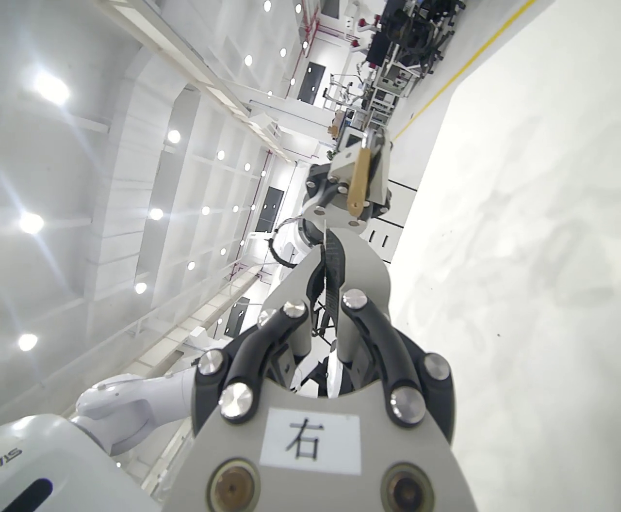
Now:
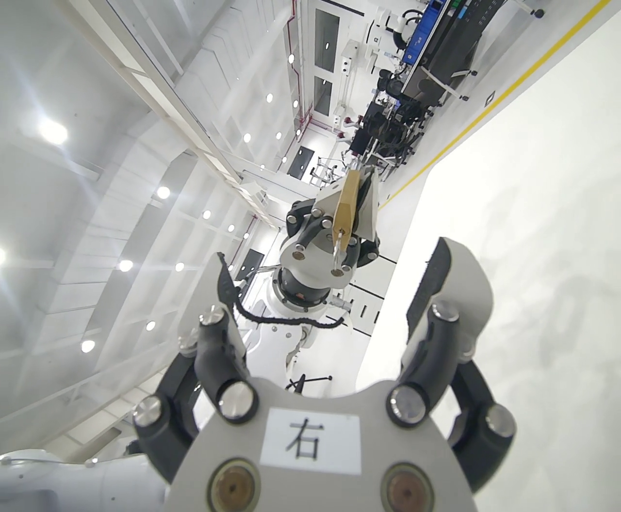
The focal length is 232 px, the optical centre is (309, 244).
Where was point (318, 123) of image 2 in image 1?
[327, 30]
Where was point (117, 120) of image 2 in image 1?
[112, 64]
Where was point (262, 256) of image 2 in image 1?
[282, 193]
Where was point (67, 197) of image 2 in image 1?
[85, 155]
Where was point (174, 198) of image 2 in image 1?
[186, 141]
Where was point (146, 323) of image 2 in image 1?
[187, 263]
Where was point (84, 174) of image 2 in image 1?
[94, 130]
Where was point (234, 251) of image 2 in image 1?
[254, 190]
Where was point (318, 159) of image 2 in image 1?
[330, 77]
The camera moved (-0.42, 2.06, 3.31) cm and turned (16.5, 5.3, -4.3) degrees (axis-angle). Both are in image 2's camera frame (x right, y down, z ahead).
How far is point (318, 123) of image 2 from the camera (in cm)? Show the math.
In image 1: (327, 30)
Lens distortion: too large to triangulate
Depth: about 669.4 cm
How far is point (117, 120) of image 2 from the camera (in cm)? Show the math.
In image 1: (112, 64)
Lens distortion: too large to triangulate
Depth: about 299.5 cm
